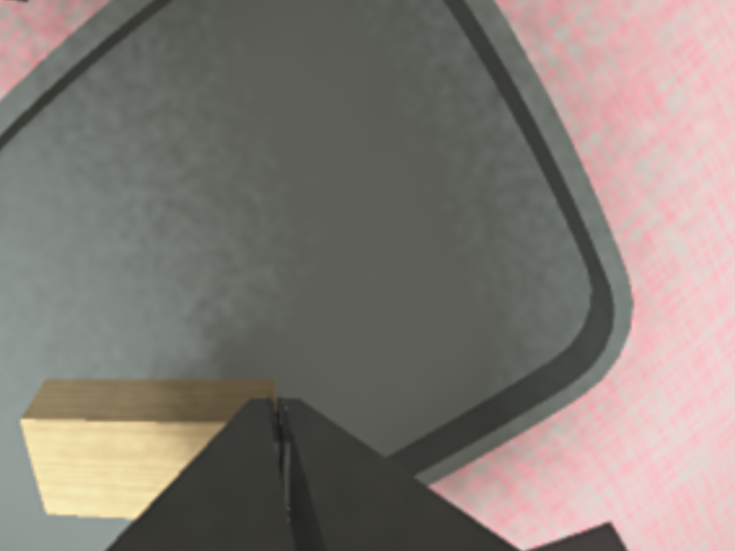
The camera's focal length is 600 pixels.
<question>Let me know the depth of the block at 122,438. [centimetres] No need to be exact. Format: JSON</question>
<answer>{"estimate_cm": 16}</answer>
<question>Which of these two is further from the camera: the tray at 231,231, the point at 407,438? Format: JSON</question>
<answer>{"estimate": "point at 407,438"}</answer>
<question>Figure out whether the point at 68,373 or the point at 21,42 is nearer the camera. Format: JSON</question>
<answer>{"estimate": "point at 21,42"}</answer>
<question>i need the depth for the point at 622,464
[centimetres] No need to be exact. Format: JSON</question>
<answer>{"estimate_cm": 22}</answer>
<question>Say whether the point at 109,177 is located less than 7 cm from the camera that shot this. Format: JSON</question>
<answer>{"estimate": false}</answer>
